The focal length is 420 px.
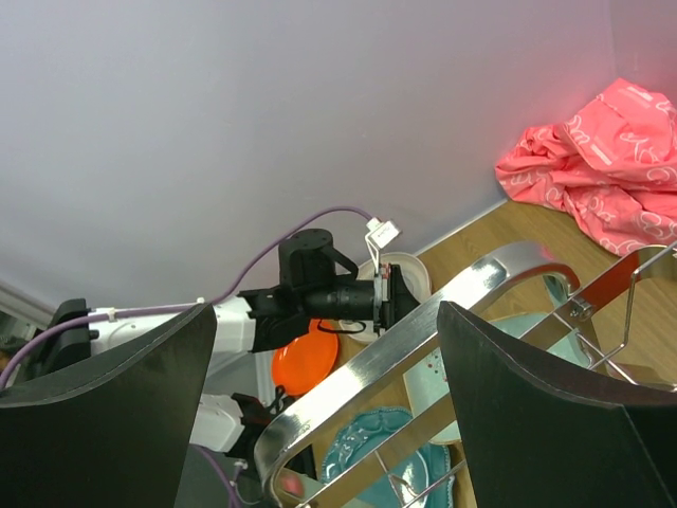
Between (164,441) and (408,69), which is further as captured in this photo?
(408,69)

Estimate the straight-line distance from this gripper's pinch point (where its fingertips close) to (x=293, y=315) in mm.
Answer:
396

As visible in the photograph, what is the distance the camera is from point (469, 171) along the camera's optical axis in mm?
753

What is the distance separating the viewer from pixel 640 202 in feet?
1.791

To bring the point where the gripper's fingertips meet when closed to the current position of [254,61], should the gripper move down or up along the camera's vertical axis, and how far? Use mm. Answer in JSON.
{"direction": "up", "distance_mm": 283}

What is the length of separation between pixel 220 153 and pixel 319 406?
1.701 ft

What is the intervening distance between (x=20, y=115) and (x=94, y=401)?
635mm

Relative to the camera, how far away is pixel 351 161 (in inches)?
27.15

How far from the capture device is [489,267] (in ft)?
0.650

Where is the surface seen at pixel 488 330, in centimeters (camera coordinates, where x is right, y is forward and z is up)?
(3.9, 10.9, -2.0)

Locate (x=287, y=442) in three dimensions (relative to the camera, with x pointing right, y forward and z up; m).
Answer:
(-0.026, 0.200, -0.090)

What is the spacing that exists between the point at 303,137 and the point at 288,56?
11.9 cm

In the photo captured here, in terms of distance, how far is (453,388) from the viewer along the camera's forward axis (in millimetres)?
128

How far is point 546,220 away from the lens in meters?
0.683

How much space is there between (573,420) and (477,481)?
0.057 meters

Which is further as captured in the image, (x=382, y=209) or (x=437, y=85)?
(x=382, y=209)

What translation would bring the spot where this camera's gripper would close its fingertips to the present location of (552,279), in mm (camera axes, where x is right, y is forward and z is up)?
(117, 68, 7)

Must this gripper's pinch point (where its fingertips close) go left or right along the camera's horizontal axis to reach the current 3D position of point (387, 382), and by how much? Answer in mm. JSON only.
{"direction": "right", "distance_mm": 28}

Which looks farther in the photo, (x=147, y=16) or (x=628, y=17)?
(x=628, y=17)

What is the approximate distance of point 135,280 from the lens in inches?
29.61

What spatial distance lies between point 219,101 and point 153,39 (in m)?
0.106

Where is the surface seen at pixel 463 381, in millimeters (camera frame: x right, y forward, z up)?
(35, 117, -35)

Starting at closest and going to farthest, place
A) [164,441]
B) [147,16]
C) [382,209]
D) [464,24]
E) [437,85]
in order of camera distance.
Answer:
[164,441], [147,16], [464,24], [437,85], [382,209]

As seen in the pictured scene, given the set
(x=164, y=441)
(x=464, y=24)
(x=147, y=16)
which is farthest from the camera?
(x=464, y=24)

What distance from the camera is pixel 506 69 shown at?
644 millimetres

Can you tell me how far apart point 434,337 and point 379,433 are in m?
0.480

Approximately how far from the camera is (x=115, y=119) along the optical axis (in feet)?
1.865
